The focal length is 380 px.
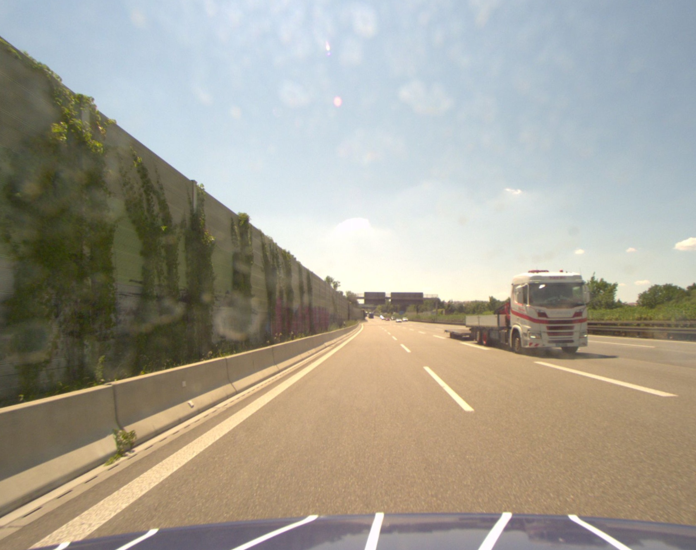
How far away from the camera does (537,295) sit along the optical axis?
60.4 feet

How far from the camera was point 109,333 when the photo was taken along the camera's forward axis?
7455 mm

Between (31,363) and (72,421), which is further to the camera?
(31,363)

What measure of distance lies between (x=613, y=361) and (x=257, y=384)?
1254 cm

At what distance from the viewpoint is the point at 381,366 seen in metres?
13.4

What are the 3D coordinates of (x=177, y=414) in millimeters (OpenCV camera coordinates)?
(-2741, 2270, 6111)

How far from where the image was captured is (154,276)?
30.3ft

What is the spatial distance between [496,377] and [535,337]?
7326 mm

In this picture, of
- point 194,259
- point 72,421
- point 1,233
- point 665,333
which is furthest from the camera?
point 665,333

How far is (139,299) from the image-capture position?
8.61m

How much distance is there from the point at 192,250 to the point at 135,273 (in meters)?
2.37

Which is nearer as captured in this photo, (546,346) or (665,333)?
(546,346)

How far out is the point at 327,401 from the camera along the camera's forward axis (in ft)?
25.4

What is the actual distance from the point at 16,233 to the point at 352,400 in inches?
237

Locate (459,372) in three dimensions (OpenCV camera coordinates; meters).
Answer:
(3.58, 3.10, 11.39)

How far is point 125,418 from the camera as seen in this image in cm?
503

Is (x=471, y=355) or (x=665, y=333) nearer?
(x=471, y=355)

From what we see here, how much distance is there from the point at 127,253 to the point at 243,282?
19.8 ft

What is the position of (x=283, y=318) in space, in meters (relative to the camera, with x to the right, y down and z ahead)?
(-3.46, 2.50, 20.90)

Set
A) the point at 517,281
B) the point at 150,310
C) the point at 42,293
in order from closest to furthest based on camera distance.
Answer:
the point at 42,293
the point at 150,310
the point at 517,281

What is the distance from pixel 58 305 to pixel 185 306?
4086 mm

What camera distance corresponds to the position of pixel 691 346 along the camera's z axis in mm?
17399

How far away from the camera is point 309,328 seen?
2855 cm
